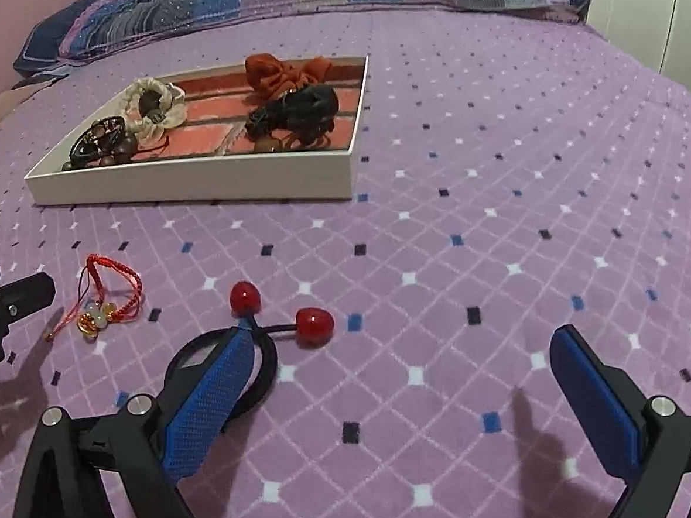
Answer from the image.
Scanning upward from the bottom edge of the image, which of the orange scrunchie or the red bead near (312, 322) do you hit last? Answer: the orange scrunchie
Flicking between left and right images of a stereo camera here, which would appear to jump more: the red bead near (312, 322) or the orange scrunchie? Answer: the red bead
